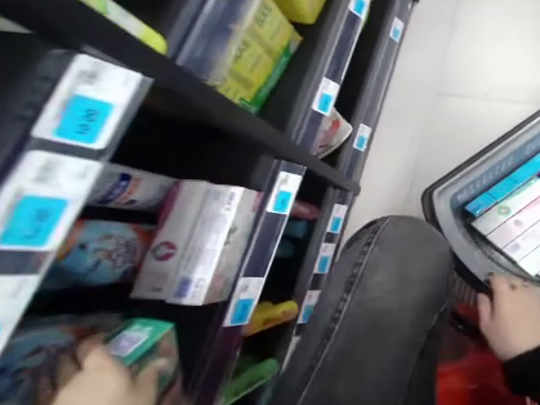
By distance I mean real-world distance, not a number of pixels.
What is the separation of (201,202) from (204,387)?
0.310 meters

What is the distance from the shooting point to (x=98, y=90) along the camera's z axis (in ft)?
1.169

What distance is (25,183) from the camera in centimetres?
35.1

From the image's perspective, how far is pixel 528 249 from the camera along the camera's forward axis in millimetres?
707

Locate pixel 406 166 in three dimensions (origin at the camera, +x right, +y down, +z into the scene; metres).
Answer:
(0.327, -0.114, 1.033)

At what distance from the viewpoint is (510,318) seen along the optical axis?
1.198 ft

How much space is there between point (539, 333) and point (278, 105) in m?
0.567

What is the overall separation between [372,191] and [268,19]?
1.869 ft

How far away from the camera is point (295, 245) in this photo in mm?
976

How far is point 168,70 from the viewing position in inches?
16.50

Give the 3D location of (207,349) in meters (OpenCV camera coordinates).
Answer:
(-0.064, 0.246, 0.658)

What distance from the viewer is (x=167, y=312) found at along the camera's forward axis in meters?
0.680

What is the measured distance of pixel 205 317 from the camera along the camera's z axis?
2.149 feet

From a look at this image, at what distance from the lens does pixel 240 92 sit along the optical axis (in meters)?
0.666

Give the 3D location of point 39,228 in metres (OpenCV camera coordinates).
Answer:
(-0.134, 0.017, 0.358)
